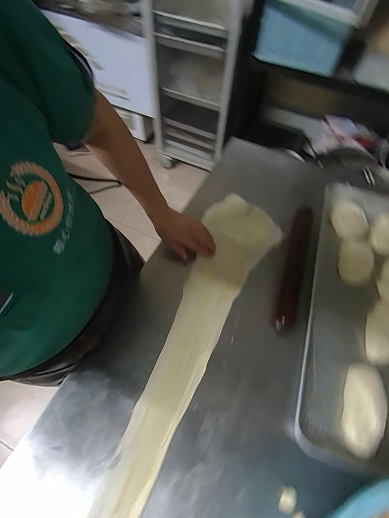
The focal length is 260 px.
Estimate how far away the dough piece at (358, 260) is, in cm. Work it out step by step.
Edge pixels: (355, 240), (355, 286)
Physical span: about 10.6 cm
Apparent span = 286 - 240 = 46 px
Depth = focal length * physical span / apparent span = 260 * 10.6 / 46 = 59.9 cm
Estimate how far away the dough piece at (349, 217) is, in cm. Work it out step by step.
Edge pixels: (349, 200), (349, 239)
Physical span: about 10.0 cm
Apparent span = 239 - 200 = 39 px
Depth = focal length * physical span / apparent span = 260 * 10.0 / 39 = 66.7 cm
